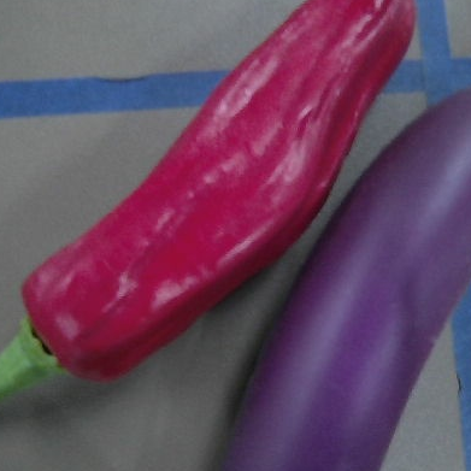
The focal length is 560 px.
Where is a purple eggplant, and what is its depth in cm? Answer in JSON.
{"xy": [389, 269], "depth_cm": 13.7}
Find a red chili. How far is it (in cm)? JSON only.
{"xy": [245, 178], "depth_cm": 12.9}
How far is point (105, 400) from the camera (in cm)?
15.7
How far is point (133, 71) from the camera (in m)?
0.158
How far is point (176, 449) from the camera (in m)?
0.161
